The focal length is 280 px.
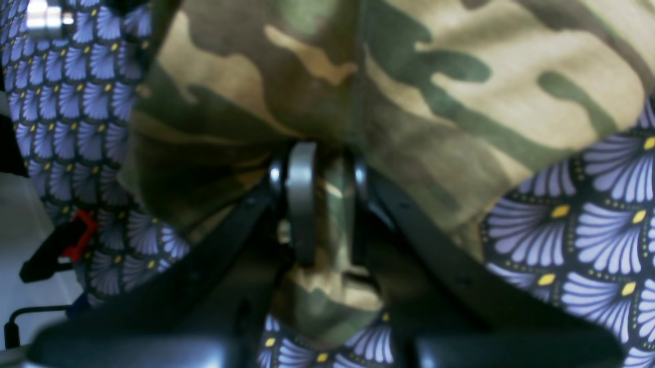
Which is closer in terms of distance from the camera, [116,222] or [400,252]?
[400,252]

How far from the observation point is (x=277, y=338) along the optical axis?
131 millimetres

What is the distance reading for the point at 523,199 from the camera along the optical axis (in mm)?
102

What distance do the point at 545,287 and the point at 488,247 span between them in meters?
0.022

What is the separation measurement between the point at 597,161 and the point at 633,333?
0.059 meters

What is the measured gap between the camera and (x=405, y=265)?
0.070 metres

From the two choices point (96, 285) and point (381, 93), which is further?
point (96, 285)

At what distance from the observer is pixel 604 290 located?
0.308 ft

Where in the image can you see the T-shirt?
[409,76]

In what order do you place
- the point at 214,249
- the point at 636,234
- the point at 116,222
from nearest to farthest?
the point at 214,249 < the point at 636,234 < the point at 116,222

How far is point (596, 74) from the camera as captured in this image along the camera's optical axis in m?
0.087

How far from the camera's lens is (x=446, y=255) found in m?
0.064

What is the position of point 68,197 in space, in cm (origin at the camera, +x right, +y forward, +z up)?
(-18.6, 19.9, -0.9)

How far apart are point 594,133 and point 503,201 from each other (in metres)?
0.034

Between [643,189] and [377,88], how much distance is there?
0.312ft

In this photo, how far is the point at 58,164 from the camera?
20.4 centimetres

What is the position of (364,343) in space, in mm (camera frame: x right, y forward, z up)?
(16, 119, -68)

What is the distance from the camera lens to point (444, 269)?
59mm
